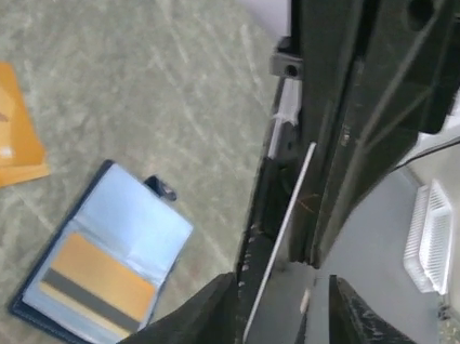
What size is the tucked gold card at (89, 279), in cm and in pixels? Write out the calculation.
True size ≈ 8.5 cm
Edges: (54, 259), (147, 313)
Apparent size = √((147 - 54)² + (313 - 259)²) = 108 px
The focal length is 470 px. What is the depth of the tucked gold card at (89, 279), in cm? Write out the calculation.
Distance = focal length × true size / apparent size = 470 × 8.5 / 108 = 37.0 cm
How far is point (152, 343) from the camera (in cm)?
8.9
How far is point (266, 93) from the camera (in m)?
0.67
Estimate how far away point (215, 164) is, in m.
0.54
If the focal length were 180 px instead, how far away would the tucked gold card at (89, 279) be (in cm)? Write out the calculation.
Distance = focal length × true size / apparent size = 180 × 8.5 / 108 = 14.2 cm
